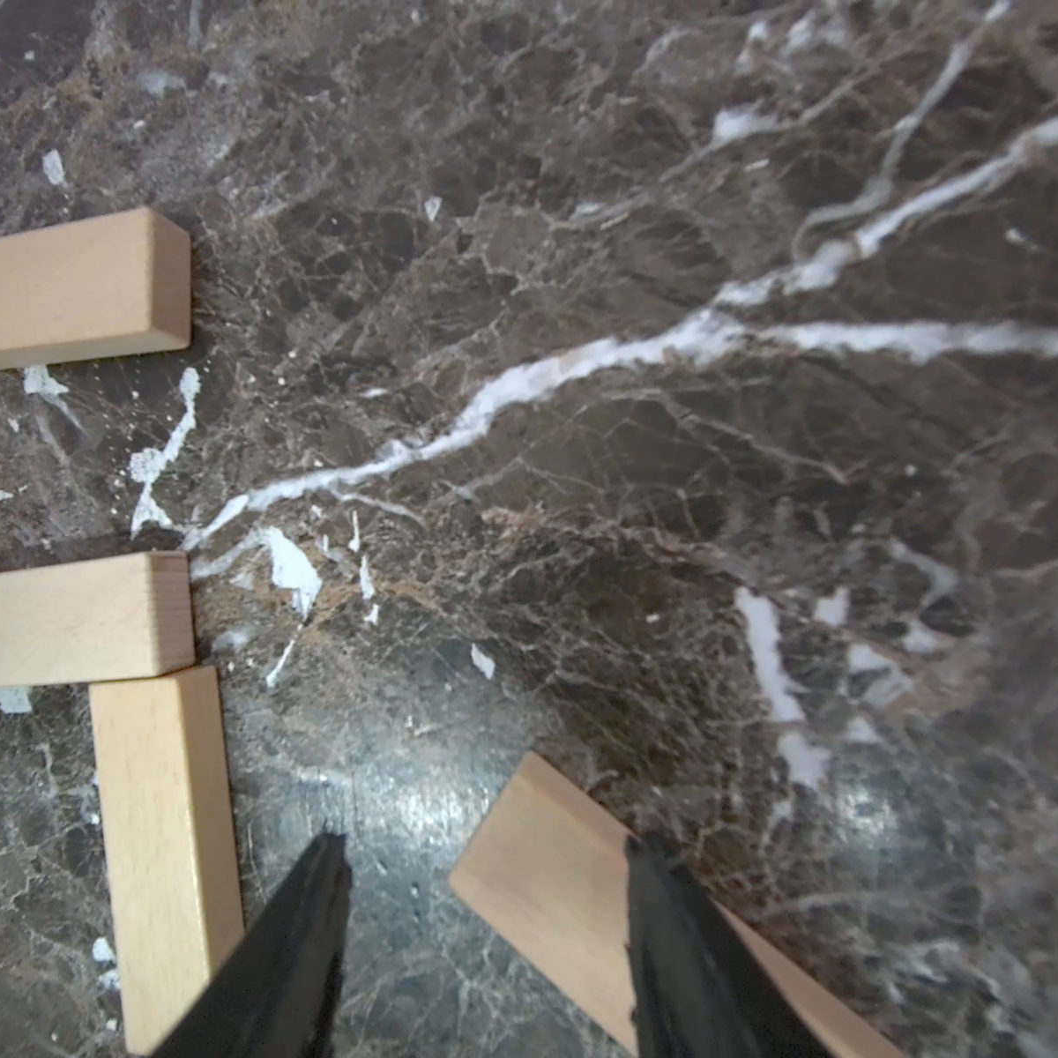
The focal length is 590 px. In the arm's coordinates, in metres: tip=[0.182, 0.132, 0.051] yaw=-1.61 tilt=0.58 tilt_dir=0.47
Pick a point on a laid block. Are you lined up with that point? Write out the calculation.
Laid block: pixel (69, 292)
Spot straight below the gripper: (527, 799)
Offset right in the picture ≈ -0.121 m
Offset up in the picture ≈ 0.109 m
Picture right, in the arm's axes = (cos(yaw), sin(yaw)) = (cos(-1.61), sin(-1.61)) = (-0.039, -0.999)
Picture up, in the arm's axes = (-sin(yaw), cos(yaw)) = (0.999, -0.039)
Move = offset right * picture right + offset up * picture up = -0.121 * (-0.039, -0.999) + 0.109 * (0.999, -0.039) = (0.114, 0.117) m
New position = tip + move = (0.182, 0.132) + (0.114, 0.117) = (0.296, 0.249) m
Distance to move = sqrt(0.114^2 + 0.117^2) = 0.163 m
Lined up (within 0.02 m)? 0.163 >= 0.02, so no
